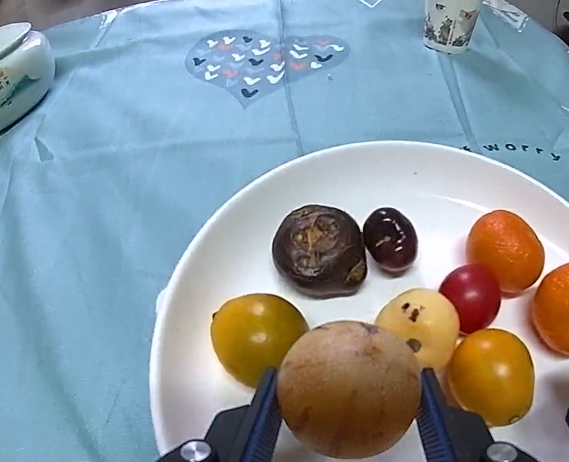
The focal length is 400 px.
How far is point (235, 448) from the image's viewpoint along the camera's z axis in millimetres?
79

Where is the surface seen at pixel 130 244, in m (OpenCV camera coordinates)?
(-0.093, 0.006, 0.225)

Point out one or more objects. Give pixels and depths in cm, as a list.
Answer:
- paper cup [450,13]: 35.8 cm
- round tan fruit [348,388]: 9.2 cm
- small red tomato [469,296]: 16.3 cm

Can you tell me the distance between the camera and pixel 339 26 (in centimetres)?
41.7

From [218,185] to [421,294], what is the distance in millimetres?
152

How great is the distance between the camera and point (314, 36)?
0.400m

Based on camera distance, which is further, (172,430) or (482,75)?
(482,75)

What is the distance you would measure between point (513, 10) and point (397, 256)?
59.1 cm

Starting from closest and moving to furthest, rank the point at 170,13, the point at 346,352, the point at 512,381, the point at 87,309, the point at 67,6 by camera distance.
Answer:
1. the point at 346,352
2. the point at 512,381
3. the point at 87,309
4. the point at 170,13
5. the point at 67,6

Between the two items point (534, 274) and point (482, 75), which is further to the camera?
point (482, 75)

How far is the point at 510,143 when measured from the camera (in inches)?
11.25

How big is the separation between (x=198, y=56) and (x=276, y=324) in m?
0.331

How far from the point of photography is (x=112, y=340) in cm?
18.5

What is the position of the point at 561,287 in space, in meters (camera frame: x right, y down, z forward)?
(0.129, 0.024, 0.152)

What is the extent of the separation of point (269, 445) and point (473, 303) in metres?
0.117

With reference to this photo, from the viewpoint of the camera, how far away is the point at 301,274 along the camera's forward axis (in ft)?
0.590

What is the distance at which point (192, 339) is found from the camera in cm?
16.2

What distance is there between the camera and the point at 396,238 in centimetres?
18.6
